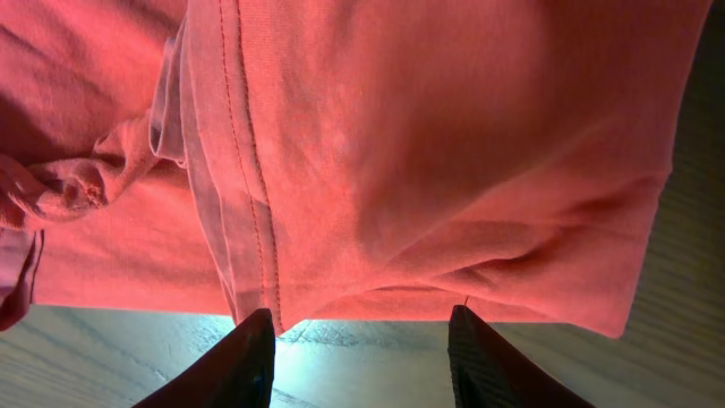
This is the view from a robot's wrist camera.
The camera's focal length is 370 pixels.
> What's the depth of point (180, 348) in this frame? (in centimeters)
18.7cm.
> What's the depth of point (35, 312) in this frame? (in centimeters)
18.7cm.
> What's the depth of point (84, 125) in this frame? (in centimeters)
15.5cm.
